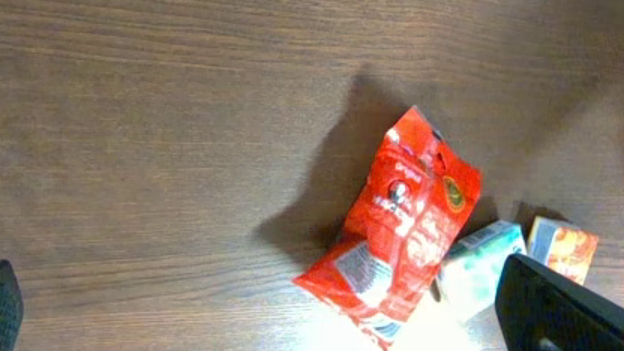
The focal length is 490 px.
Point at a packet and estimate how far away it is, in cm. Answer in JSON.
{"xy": [372, 276], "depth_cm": 33.9}
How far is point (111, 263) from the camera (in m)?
0.341
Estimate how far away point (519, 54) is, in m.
0.402
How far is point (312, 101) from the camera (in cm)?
36.3
